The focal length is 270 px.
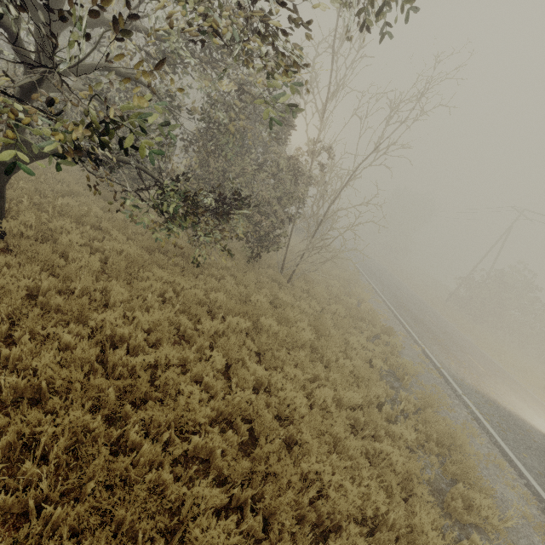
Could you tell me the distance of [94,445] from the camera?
3.42 m

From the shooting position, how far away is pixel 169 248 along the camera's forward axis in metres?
9.54

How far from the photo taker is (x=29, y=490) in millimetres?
2916

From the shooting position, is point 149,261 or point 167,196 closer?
point 167,196

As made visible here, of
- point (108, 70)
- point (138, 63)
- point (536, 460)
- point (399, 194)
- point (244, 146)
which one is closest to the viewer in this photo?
point (138, 63)

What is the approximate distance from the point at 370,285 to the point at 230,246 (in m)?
12.4

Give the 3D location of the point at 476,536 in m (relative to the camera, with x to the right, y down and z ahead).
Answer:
(3.36, 4.36, 4.49)

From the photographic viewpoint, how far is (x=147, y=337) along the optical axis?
5.36 metres

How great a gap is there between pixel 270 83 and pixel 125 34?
1538mm

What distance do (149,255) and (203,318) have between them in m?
3.94

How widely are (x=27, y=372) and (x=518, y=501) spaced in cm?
1005

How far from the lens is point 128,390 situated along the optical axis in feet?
13.5

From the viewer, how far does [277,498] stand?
3.75m

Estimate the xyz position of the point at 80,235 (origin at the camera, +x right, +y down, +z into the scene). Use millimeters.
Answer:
(-5266, -1016, 7473)

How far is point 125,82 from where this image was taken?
2.55 meters

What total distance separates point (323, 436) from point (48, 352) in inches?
195

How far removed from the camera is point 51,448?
3195 millimetres

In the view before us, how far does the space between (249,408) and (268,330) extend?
117 inches

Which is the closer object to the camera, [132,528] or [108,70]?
[132,528]

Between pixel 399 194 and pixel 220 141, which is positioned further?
pixel 399 194

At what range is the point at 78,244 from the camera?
277 inches

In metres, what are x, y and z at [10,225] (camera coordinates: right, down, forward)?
(-5.75, -1.04, 5.98)

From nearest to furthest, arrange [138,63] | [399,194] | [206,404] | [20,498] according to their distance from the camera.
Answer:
[138,63]
[20,498]
[206,404]
[399,194]
